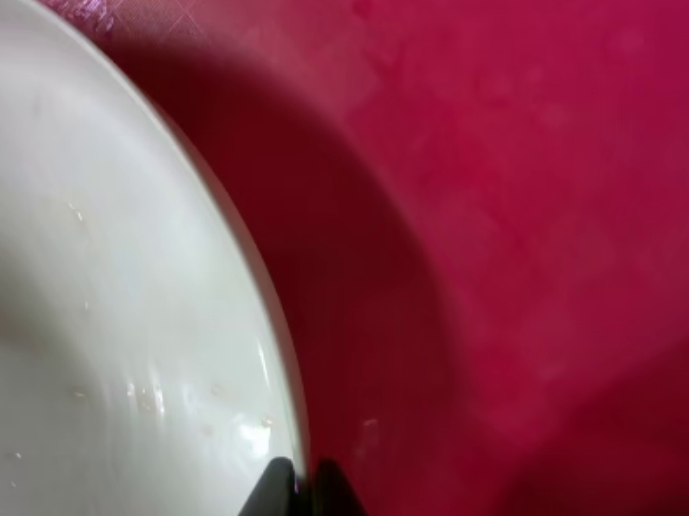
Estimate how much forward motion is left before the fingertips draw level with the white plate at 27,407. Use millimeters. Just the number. 29
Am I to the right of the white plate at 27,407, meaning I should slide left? yes
